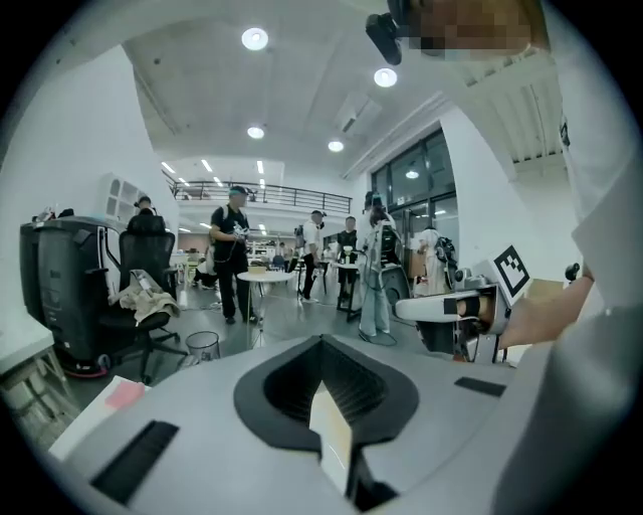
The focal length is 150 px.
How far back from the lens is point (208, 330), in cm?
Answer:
About 142.8 centimetres.
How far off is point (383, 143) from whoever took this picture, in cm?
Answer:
About 474.0 centimetres.
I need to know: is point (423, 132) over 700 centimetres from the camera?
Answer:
No.
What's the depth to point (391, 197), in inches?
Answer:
About 217.4 inches.
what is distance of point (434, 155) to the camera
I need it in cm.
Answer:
About 340.1 centimetres.
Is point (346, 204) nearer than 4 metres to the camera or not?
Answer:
No.
